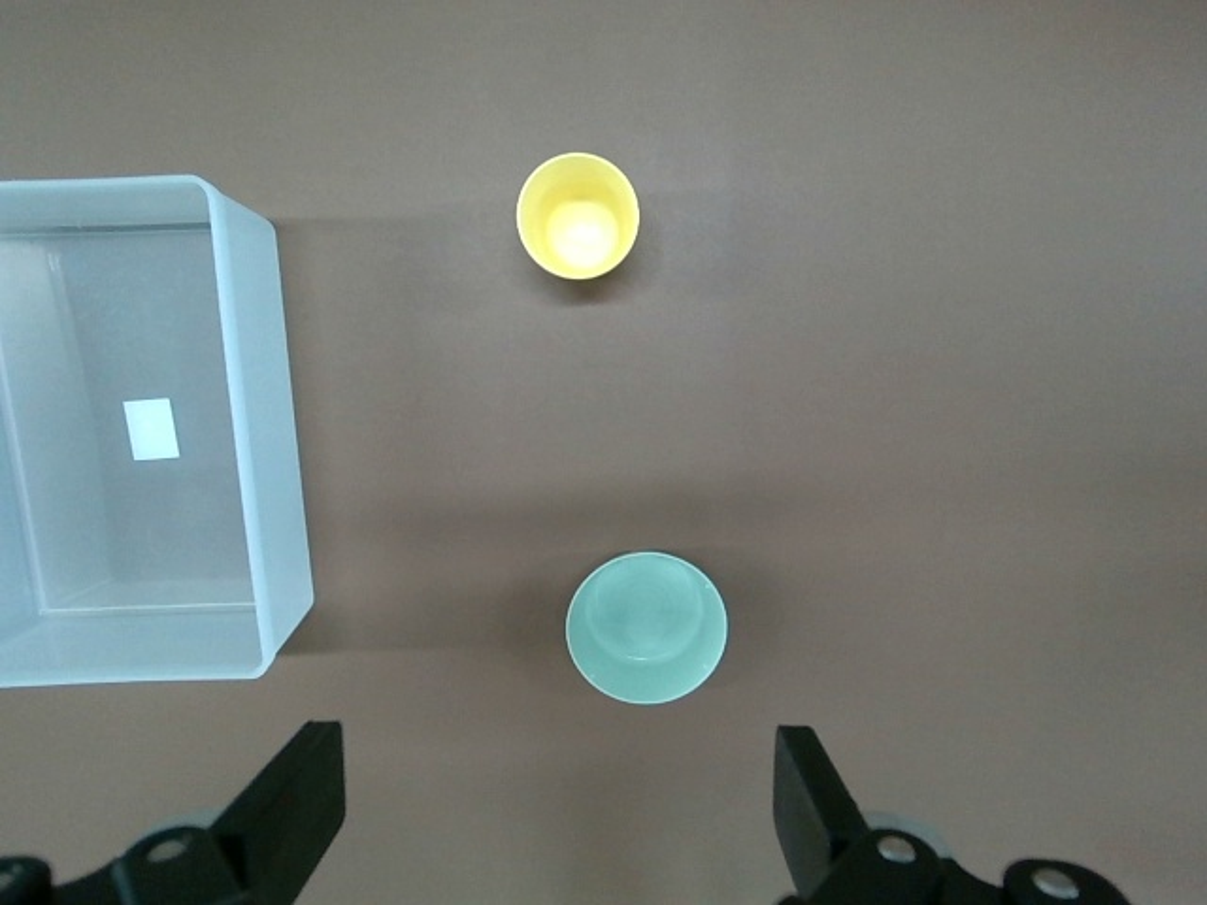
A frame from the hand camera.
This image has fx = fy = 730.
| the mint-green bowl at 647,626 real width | 12 cm |
